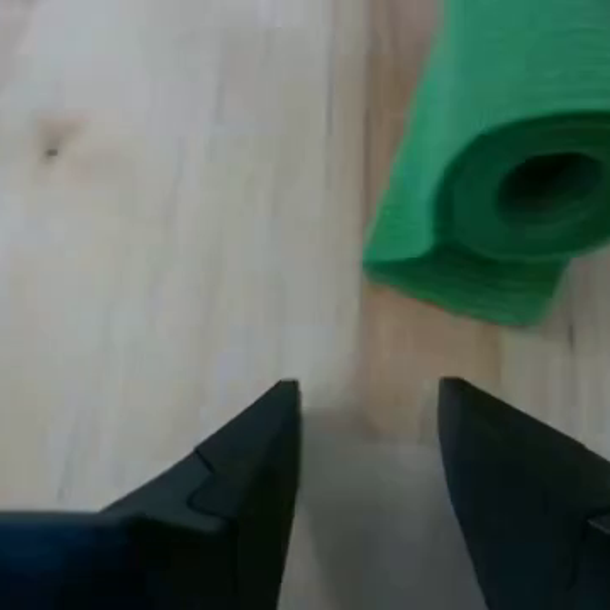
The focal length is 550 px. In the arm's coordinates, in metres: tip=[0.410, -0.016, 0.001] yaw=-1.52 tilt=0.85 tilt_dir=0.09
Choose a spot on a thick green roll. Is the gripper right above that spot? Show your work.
Thick green roll: at (558, 49)
Going straight down, the gripper lands at: (361, 414)
Gap right in the image ≈ 0.028 m
Gap up in the image ≈ 0.037 m
Image right, in the arm's axes = (cos(yaw), sin(yaw)) = (cos(-1.52), sin(-1.52)) = (0.051, -0.999)
Image up, in the arm's axes = (-sin(yaw), cos(yaw)) = (0.999, 0.051)
Move = gap right * image right + gap up * image up = 0.028 * (0.051, -0.999) + 0.037 * (0.999, 0.051) = (0.038, -0.026) m
Goal = tip + move = (0.410, -0.016) + (0.038, -0.026) = (0.448, -0.042) m
Length of the move = sqrt(0.038^2 + (-0.026)^2) = 0.046 m
Lined up (within 0.02 m)? 0.046 >= 0.02, so no
